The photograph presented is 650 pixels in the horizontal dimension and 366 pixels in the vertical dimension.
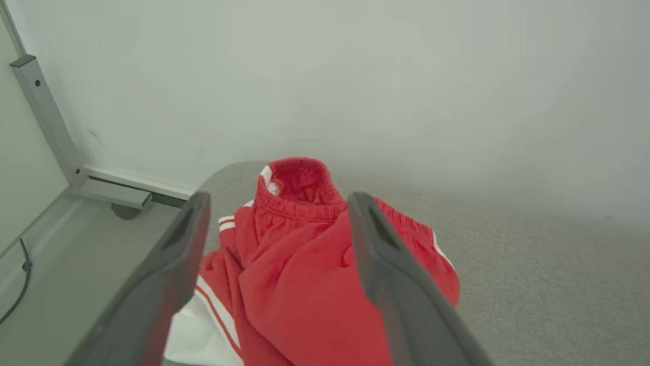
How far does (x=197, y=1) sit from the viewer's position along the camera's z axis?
457 mm

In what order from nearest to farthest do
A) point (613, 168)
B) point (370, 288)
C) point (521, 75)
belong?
point (370, 288), point (521, 75), point (613, 168)

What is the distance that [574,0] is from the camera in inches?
15.85

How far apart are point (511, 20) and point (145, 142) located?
0.62 meters

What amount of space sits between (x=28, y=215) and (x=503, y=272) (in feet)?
2.55

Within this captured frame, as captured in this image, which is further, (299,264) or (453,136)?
(453,136)

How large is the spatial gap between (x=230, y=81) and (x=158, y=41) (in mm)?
127

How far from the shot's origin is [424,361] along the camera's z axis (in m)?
0.07

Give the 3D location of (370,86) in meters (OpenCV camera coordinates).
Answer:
(0.063, -0.137, 0.504)

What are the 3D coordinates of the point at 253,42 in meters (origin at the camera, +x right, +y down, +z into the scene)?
(-0.103, -0.202, 0.485)

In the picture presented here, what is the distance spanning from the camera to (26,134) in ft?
1.80

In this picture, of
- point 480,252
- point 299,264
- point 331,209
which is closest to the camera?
point 299,264

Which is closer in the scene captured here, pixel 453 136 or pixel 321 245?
pixel 321 245

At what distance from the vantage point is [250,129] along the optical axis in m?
0.59

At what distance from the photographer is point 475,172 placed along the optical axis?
0.57 meters

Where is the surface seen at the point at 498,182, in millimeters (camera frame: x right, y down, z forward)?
(263, -2, 579)

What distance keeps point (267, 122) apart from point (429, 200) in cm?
28.4

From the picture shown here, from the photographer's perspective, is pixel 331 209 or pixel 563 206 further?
pixel 563 206

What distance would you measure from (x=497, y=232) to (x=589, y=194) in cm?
26.6

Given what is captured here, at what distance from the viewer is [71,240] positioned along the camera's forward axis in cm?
69.0

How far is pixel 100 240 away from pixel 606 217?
92.3 cm

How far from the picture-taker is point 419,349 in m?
0.07

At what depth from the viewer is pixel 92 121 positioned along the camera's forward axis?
0.64m
